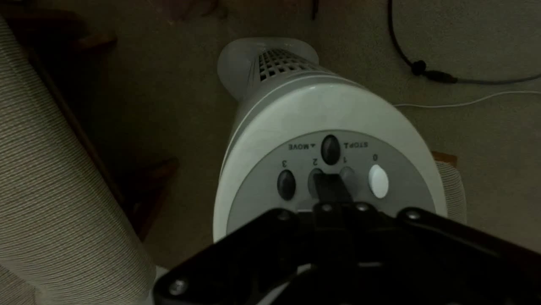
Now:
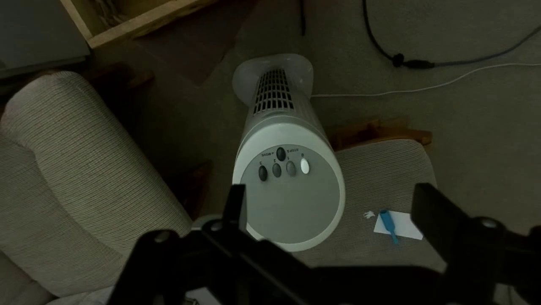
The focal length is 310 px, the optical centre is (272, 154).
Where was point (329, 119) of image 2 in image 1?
hidden
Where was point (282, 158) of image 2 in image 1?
[332, 159]
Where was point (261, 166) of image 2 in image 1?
[285, 170]
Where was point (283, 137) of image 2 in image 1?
[341, 114]
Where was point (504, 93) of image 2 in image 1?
[524, 125]
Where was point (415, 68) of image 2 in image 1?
[434, 81]
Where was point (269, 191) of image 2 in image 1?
hidden
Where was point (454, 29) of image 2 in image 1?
[484, 43]
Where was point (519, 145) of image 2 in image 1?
[528, 185]
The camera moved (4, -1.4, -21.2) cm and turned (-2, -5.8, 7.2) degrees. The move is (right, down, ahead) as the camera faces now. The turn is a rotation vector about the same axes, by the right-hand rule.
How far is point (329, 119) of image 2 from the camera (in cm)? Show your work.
In image 1: hidden, so can't triangulate
Estimated depth ≈ 112.9 cm
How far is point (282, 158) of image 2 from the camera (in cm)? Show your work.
In image 1: (332, 159)
Lens distortion: small
With the camera's turn undone = (332, 159) rotated by (2, 5.8, -7.2) degrees = (365, 138)
Parallax in x = 365 − 282 = 83 px
Pixels from centre = 365 − 272 = 93 px
Depth = (focal length × move right − pixels from centre × move ahead) ÷ parallax = (310 × 4 − 93 × (-21.2)) ÷ 83 = (1240 − (-1971.6)) ÷ 83 = 3211.6 ÷ 83 = 38.7 cm
